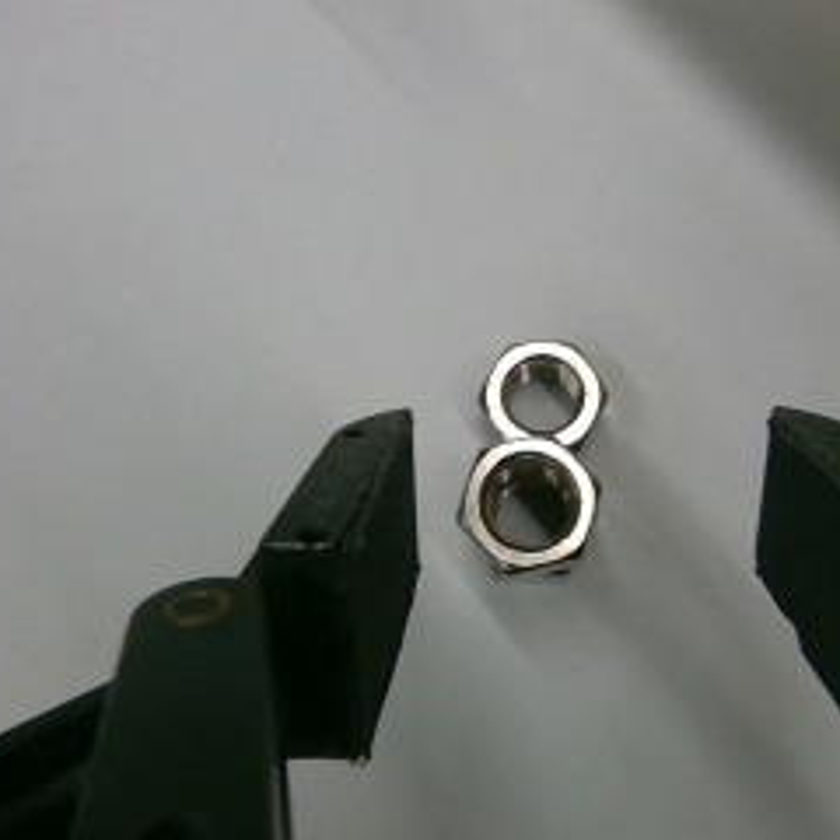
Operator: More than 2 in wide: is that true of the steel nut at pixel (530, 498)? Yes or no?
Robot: no
